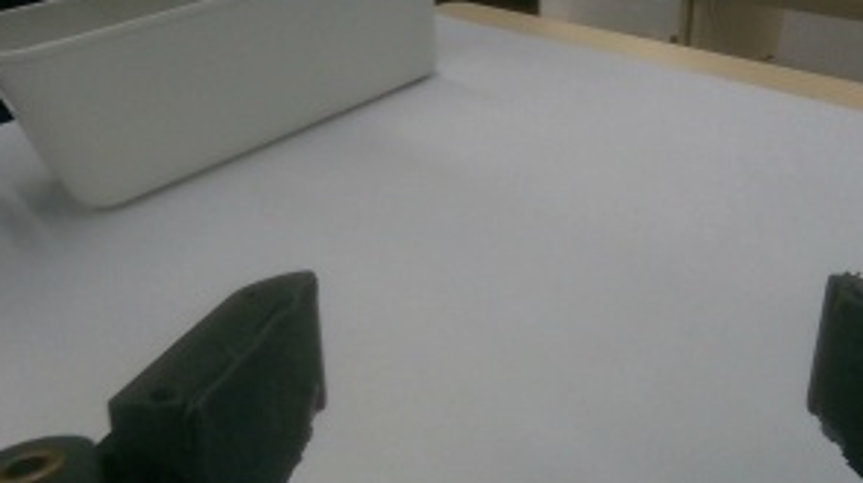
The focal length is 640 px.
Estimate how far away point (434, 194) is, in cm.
35.4
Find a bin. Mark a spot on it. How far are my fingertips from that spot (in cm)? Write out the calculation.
Where the fingertips would meet: pixel (558, 300), depth: about 11.2 cm
Bin: pixel (209, 57), depth: about 36.1 cm
Forward = object depth - fingertip depth = 36.1 - 11.2 = 24.9 cm
Right of the fingertips: about -17.9 cm
Down from the fingertips: about -12.4 cm
Straight-line distance = sqrt(forward^2 + right^2 + down^2) = sqrt(24.9^2 + (-17.9)^2 + (-12.4)^2) = 33.1 cm
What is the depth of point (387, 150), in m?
0.401
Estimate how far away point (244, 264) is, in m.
0.312
